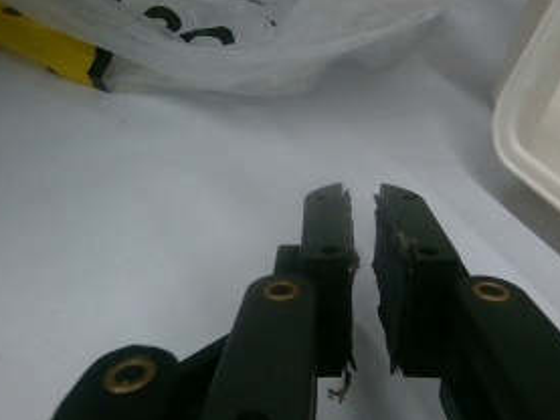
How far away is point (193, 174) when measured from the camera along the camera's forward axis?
156mm

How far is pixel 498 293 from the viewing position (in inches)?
2.64

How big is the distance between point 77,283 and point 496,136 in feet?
0.405

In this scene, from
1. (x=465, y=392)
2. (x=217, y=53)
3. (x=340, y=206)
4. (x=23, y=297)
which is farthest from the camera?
(x=217, y=53)

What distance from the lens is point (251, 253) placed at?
13.4cm

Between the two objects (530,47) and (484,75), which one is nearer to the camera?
(530,47)

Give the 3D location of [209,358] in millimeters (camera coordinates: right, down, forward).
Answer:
(-10, 21, 65)

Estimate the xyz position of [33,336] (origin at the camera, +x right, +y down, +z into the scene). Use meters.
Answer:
(-0.063, 0.032, 0.118)

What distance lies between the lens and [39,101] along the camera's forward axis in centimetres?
17.8

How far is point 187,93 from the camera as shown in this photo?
0.604 feet

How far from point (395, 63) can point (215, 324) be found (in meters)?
0.145

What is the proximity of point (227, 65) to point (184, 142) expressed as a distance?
0.036 m

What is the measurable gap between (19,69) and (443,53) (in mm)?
189

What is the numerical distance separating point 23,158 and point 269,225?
0.297 ft

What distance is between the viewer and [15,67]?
0.192 m

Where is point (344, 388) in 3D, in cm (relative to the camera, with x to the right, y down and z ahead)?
(1.4, 4.0, 9.7)

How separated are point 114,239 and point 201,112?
0.064 meters

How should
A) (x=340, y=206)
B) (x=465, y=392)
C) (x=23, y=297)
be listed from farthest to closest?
(x=23, y=297) > (x=340, y=206) > (x=465, y=392)

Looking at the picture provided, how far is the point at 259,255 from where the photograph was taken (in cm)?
13.3

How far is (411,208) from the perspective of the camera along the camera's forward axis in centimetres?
8.8

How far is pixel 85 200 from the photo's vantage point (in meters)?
0.148

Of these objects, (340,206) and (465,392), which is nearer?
(465,392)

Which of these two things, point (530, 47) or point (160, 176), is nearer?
point (530, 47)
